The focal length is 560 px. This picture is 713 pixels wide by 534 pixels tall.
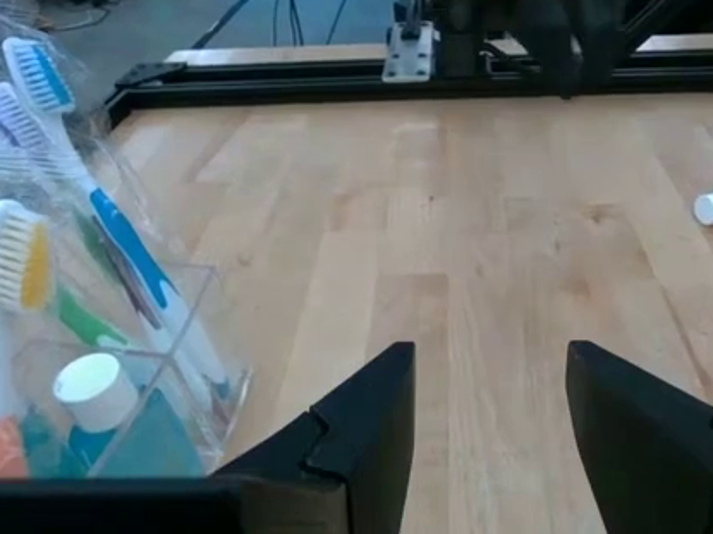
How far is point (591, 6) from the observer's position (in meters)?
0.317

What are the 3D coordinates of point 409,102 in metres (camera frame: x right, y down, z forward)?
(0.057, -0.172, 0.578)

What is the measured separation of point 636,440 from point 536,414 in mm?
222

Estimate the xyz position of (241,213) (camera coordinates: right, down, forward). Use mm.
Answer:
(-89, -42, 456)

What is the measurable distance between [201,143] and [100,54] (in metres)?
3.191

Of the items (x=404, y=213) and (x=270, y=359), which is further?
(x=404, y=213)

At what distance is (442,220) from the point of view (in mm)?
417

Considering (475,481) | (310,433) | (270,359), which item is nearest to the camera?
(310,433)

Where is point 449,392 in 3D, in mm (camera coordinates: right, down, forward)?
(51, 68, 299)

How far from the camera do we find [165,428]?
24.8 centimetres

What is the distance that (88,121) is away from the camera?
0.253 m

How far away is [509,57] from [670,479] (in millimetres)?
589

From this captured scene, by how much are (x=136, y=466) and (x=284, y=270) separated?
0.608 ft

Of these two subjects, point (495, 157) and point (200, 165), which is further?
point (200, 165)

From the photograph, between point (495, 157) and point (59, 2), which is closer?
point (495, 157)

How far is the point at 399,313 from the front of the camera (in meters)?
0.350

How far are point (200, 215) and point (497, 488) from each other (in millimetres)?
316

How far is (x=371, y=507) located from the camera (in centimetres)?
6.9

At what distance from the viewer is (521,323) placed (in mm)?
328

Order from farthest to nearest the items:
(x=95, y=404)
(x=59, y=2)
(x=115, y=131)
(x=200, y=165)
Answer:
1. (x=59, y=2)
2. (x=115, y=131)
3. (x=200, y=165)
4. (x=95, y=404)

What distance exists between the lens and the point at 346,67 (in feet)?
2.046

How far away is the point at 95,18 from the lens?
382.8cm

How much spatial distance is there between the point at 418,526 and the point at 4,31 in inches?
10.56
